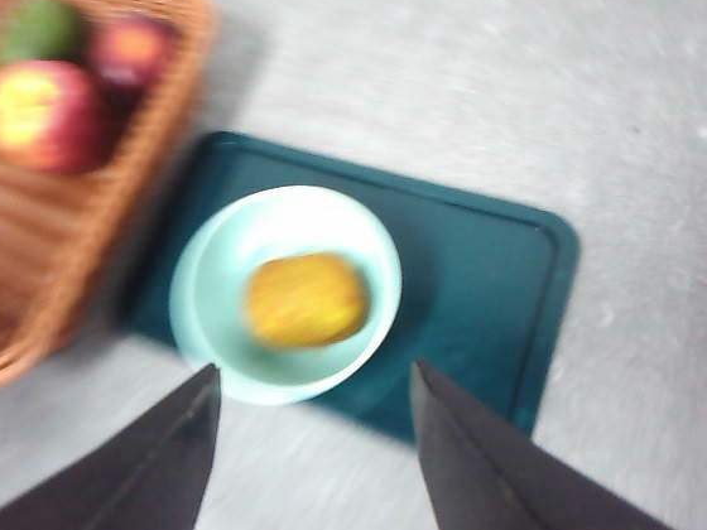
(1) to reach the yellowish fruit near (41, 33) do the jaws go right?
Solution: no
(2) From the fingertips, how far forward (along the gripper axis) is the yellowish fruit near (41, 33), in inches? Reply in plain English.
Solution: The approach depth from the fingertips to the yellowish fruit near (41, 33) is about 12.5 in.
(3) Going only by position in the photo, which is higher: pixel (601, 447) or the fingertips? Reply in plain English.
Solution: The fingertips are higher in the photo.
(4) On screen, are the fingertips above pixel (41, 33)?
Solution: No.
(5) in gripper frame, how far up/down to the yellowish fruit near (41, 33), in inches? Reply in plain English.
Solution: The TCP, moving up or down in the gripper's frame to center on the yellowish fruit near (41, 33), needs to go 2.6 in up.
